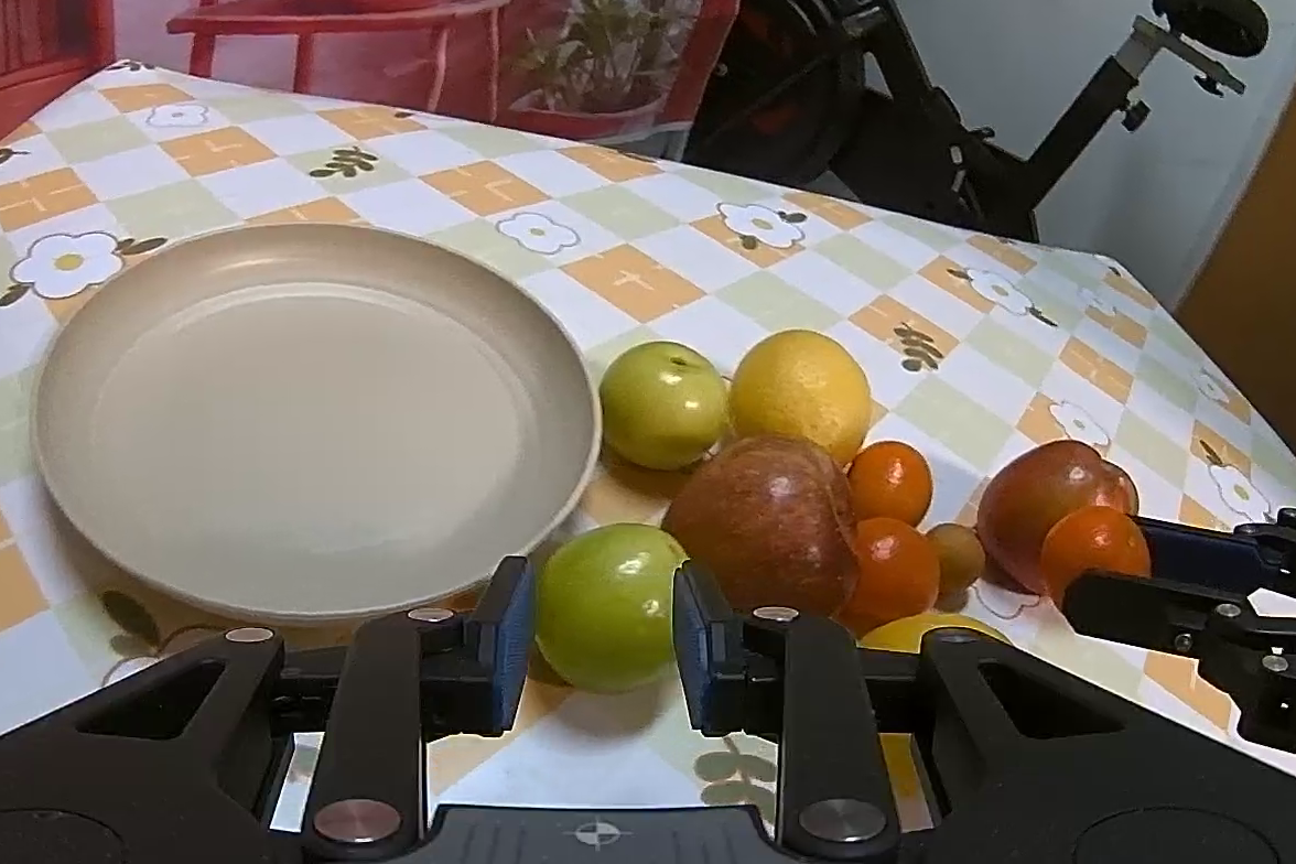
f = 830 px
Prompt: Suppose a fan blew on the beige plate @ (282, 421) from the side that faces the centre of the picture. Which way would it get pushed, left or right?
A: left B: right
Response: A

Prompt: Which one is the better candidate to cover up the other by being placed over it, the green apple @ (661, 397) or the beige plate @ (282, 421)?
A: the beige plate B: the green apple
Response: A

Prompt: To describe the green apple compared to the beige plate @ (282, 421) in real life, which word is inaccurate, smaller or bigger?
A: smaller B: bigger
Response: B

